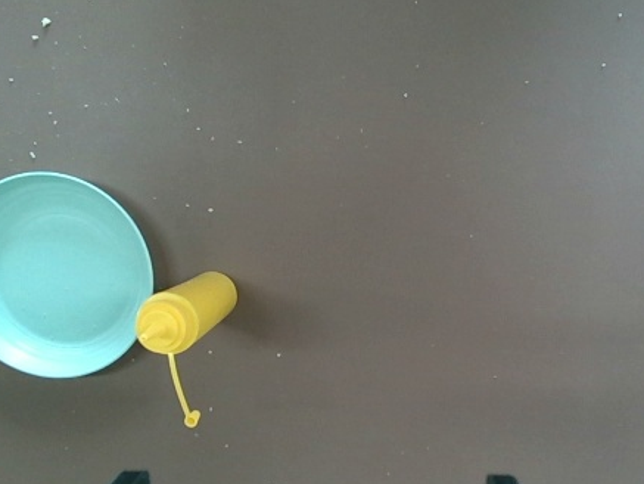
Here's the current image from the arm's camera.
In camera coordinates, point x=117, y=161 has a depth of 567 millimeters.
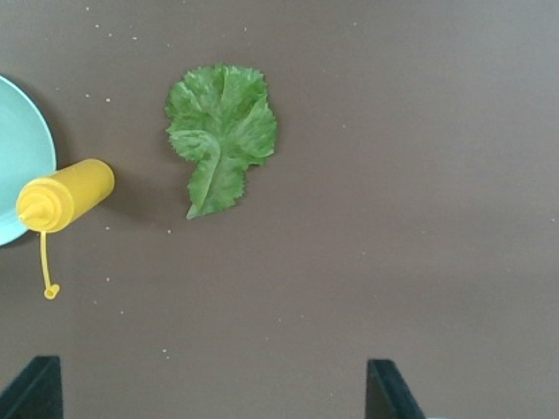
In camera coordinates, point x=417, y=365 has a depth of 626 millimeters.
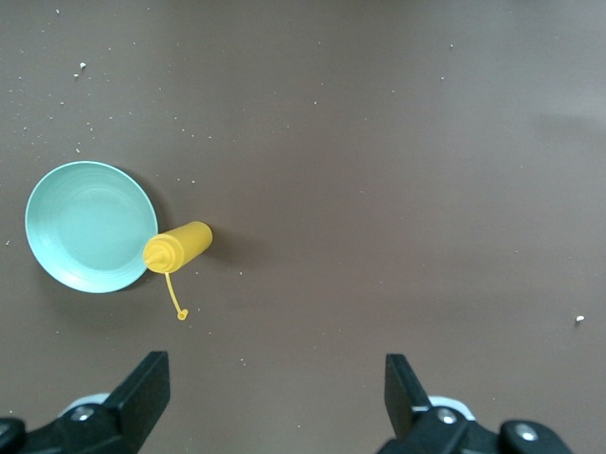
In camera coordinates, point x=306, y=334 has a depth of 588 millimeters.
